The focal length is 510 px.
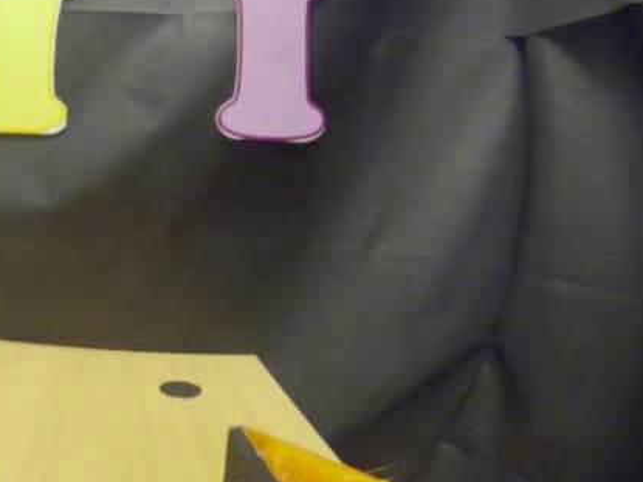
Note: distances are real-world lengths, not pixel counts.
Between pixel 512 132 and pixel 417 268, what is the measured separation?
0.978 ft

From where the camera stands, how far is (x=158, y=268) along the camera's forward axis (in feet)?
2.297

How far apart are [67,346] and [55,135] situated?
37.1 centimetres

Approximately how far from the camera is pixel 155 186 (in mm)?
668

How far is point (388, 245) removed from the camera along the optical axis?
30.31 inches

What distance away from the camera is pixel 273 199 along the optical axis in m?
0.722

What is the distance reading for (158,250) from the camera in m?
0.694

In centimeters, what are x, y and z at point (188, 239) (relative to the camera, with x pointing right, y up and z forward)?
(-19.3, 0.2, 70.4)

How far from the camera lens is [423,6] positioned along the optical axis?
0.748 metres

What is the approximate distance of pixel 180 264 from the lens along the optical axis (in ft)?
2.324

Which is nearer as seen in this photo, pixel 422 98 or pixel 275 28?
pixel 275 28

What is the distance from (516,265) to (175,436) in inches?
23.30

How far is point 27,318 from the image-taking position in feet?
2.115

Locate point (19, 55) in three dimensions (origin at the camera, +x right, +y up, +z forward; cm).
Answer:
(-42.9, 32.4, 59.1)

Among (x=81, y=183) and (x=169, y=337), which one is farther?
(x=169, y=337)

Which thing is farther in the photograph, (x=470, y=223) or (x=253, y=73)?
(x=470, y=223)

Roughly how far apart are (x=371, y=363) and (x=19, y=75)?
74.7cm

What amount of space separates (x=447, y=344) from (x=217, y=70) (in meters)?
0.601

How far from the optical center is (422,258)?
77.9 centimetres

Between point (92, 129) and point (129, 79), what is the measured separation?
0.331 ft

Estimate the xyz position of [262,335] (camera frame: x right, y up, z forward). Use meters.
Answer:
(-0.086, -0.167, 0.769)
